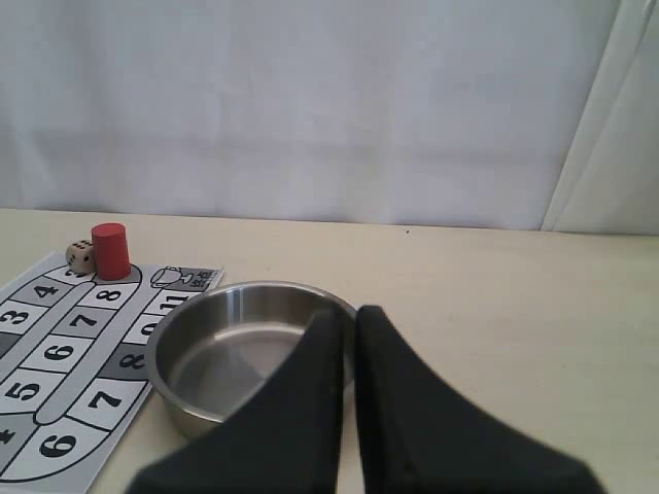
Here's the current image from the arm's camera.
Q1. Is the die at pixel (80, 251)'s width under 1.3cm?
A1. nope

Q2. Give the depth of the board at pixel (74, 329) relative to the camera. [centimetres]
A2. 48.0cm from the camera.

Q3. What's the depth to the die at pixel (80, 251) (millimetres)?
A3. About 558mm from the camera.

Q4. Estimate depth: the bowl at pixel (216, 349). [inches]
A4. The camera is 18.1in from the bowl at pixel (216, 349).

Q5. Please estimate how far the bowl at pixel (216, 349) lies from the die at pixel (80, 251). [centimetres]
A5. It's about 21.3cm.

